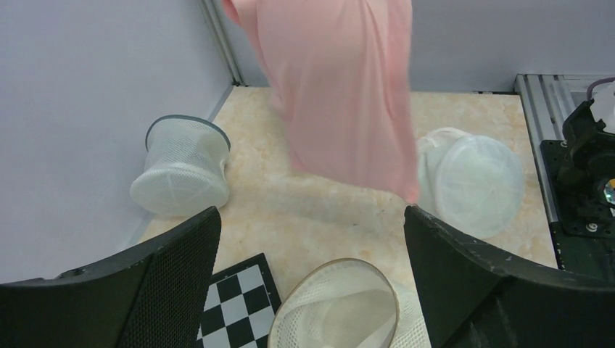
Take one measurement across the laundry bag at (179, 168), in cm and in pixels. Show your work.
True size: about 18.0 cm
Opposite edges: (179, 215), (180, 115)
Size in pixels = sqrt((180 - 179)^2 + (215 - 115)^2) = 100 px
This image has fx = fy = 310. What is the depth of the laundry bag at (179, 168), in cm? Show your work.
Depth = focal length * true size / size in pixels = 310 * 18.0 / 100 = 55.8 cm
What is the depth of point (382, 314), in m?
0.45
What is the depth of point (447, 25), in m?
0.68
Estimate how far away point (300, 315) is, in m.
0.40
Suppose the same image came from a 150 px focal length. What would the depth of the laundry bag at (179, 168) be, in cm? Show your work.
Depth = focal length * true size / size in pixels = 150 * 18.0 / 100 = 27.0 cm
